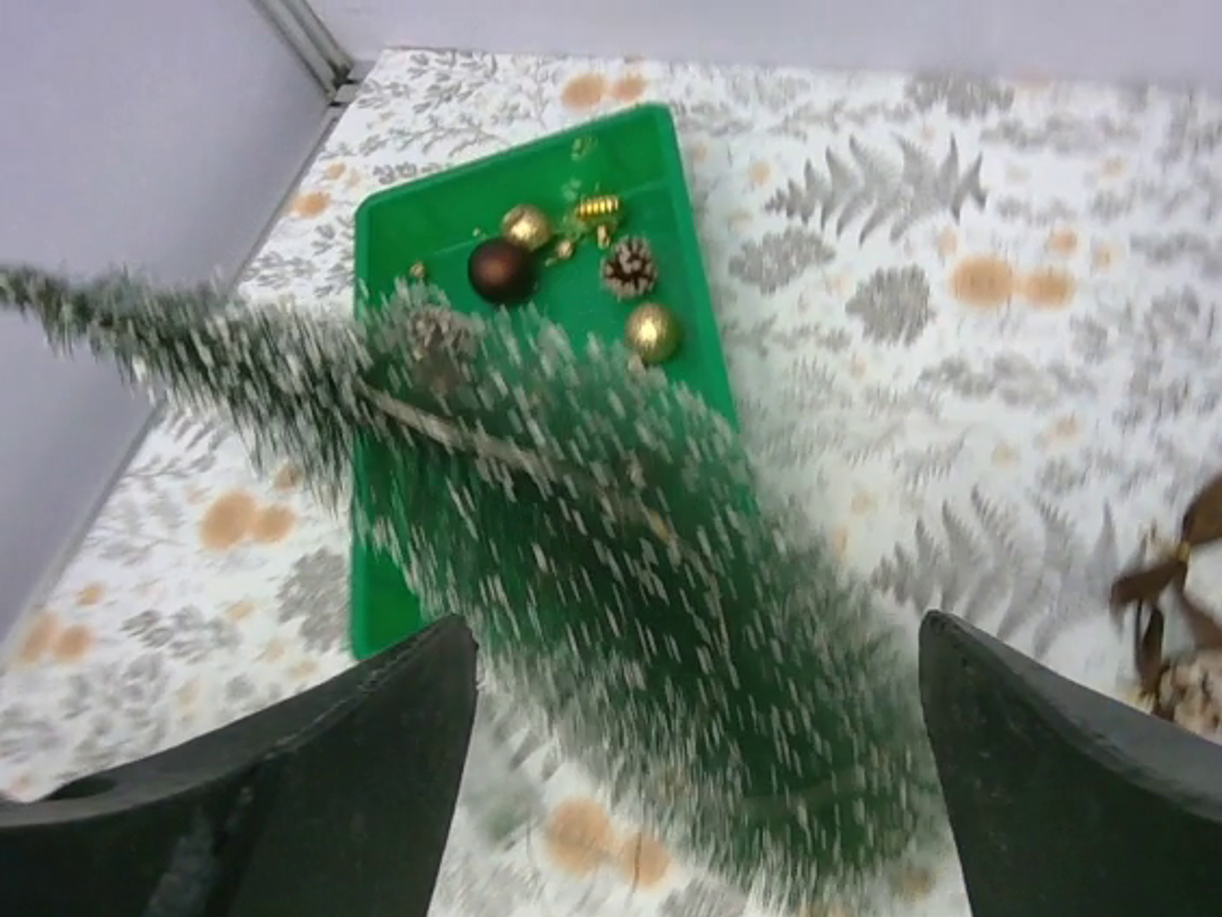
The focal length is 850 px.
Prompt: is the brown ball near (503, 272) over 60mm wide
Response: no

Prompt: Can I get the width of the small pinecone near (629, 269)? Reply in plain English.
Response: The width across the small pinecone near (629, 269) works out to 36mm.

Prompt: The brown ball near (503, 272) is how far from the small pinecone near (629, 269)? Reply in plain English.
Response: The actual distance between the small pinecone near (629, 269) and the brown ball near (503, 272) is close to 94mm.

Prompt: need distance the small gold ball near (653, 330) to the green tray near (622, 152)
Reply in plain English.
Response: The segment joining the small gold ball near (653, 330) and the green tray near (622, 152) has a length of 163mm.

